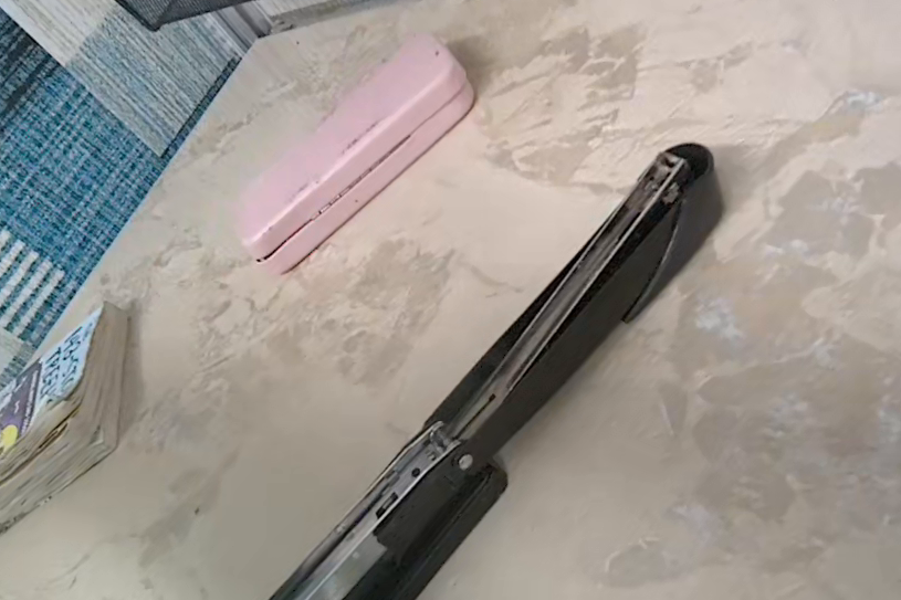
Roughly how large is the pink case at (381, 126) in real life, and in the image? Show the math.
Real span ≈ 15.8 cm
Opposite edges: (247, 247), (455, 60)
Apparent span = sqrt((455 - 247)^2 + (247 - 60)^2) = 280 px
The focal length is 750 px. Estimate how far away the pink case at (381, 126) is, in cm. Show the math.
Distance from the camera = focal length * real span / apparent span = 750 * 15.8 / 280 = 42.3 cm
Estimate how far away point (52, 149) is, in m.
0.68
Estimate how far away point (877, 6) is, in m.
0.31
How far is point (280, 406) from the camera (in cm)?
39.4
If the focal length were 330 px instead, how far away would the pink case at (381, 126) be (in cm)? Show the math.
Distance from the camera = focal length * real span / apparent span = 330 * 15.8 / 280 = 18.6 cm
